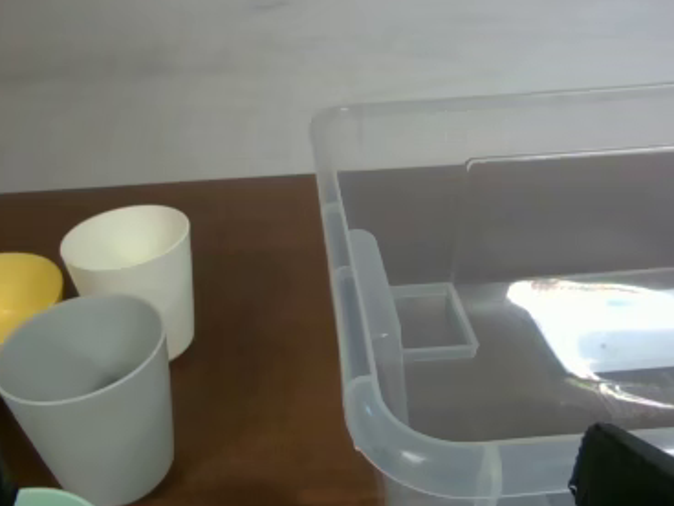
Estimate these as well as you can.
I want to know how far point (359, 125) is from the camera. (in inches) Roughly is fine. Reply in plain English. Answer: About 15 inches from the camera.
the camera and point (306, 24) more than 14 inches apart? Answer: yes
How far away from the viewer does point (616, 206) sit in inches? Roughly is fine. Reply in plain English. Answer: Somewhere near 16 inches.
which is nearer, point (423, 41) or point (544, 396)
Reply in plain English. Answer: Point (544, 396) is closer.
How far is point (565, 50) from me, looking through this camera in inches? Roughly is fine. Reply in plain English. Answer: 23 inches, roughly.
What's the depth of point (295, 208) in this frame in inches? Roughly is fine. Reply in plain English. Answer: 22 inches or so.
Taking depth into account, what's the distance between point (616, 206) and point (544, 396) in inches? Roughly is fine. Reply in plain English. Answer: About 6 inches.
